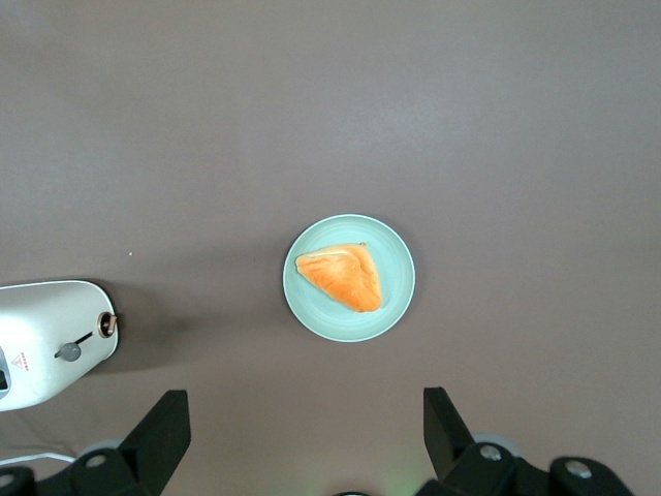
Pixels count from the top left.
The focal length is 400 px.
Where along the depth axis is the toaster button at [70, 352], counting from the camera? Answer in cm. 49.4 cm
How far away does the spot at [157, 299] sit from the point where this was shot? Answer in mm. 632 mm
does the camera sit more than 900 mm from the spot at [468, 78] No
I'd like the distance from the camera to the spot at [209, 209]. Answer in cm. 60.8 cm
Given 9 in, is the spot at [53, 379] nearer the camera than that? No
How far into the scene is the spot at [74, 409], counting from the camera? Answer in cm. 66.5 cm
